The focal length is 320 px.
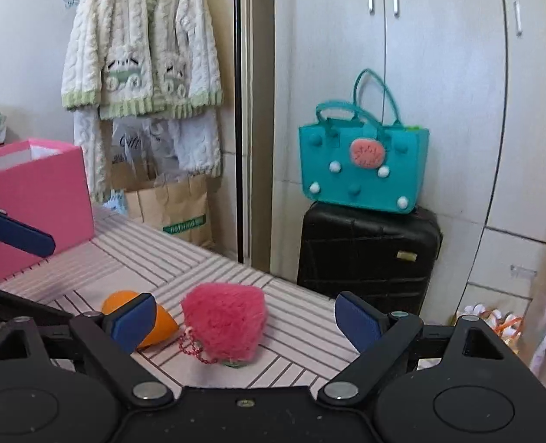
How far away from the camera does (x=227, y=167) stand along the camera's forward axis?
52.41 inches

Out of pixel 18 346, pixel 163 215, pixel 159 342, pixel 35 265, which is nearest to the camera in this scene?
pixel 18 346

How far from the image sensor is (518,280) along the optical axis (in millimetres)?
774

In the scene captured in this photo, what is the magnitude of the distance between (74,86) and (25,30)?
73.0cm

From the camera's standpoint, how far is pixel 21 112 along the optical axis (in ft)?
3.633

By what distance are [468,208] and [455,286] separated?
25.8 centimetres

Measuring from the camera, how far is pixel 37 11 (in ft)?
3.165

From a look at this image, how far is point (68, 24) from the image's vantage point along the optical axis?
1.119 meters

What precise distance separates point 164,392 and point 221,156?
132.4 cm

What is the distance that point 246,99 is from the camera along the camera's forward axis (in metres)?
1.178

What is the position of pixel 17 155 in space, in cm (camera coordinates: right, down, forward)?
(-39.3, -10.5, 38.0)

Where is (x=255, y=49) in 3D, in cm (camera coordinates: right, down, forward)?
(-5.4, -65.5, 111.0)

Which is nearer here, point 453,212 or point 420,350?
point 420,350

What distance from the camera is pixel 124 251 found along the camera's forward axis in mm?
322

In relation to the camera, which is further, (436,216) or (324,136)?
(436,216)

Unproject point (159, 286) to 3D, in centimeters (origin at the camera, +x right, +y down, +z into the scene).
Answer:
(-10.0, 5.8, 27.2)

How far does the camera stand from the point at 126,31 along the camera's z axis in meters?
0.839

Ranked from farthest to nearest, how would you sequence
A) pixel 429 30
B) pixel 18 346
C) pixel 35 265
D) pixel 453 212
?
pixel 453 212 → pixel 429 30 → pixel 35 265 → pixel 18 346

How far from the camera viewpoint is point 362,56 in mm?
816

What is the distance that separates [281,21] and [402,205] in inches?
26.43

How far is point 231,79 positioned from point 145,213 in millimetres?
603

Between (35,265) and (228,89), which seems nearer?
(35,265)

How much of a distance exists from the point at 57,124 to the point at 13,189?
4.538ft
